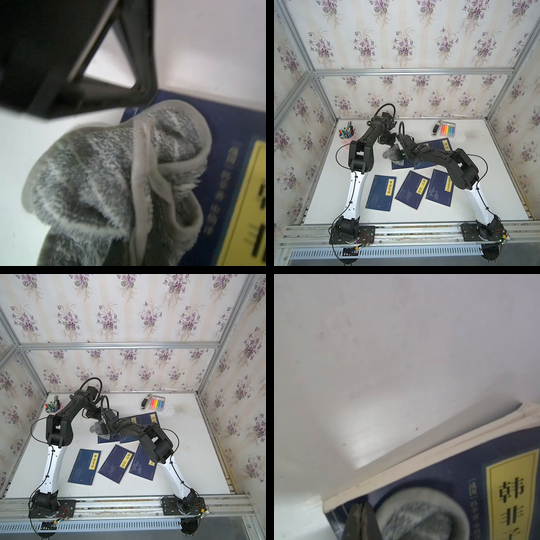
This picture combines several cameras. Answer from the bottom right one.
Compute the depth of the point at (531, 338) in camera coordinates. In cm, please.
Close to 9.6 cm.
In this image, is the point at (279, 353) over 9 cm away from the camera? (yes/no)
no
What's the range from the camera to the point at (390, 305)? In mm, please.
It's roughly 64 mm from the lens.
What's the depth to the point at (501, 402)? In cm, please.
Approximately 10.2 cm.
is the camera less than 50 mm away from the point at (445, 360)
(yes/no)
no
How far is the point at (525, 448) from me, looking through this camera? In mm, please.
The camera is 110 mm from the point at (525, 448).
